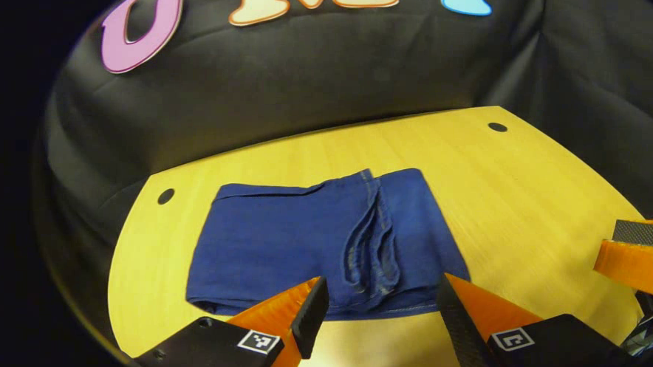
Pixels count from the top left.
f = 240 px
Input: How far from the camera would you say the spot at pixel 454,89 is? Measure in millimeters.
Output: about 459 millimeters
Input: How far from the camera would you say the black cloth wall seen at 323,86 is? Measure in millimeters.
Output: about 439 millimeters
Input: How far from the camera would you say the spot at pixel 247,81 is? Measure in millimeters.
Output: about 413 millimeters
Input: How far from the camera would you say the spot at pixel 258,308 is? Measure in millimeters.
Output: about 102 millimeters
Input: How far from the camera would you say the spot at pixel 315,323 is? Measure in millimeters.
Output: about 111 millimeters
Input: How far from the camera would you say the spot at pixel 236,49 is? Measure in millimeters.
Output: about 360 millimeters
